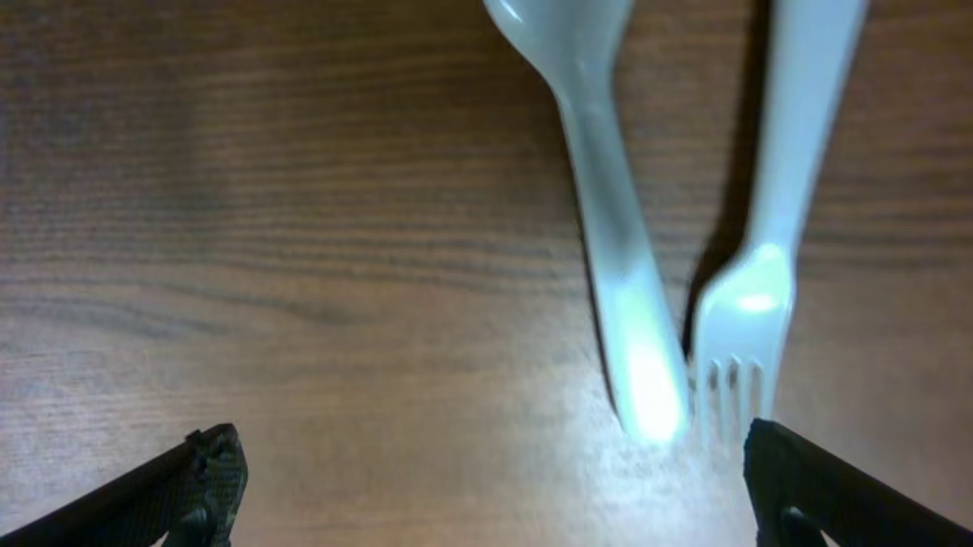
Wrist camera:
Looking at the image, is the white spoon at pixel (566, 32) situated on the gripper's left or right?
right
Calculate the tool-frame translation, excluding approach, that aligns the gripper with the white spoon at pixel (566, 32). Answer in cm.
1.9 to the right and 7.4 up
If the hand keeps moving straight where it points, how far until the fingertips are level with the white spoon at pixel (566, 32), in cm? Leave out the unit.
5.6
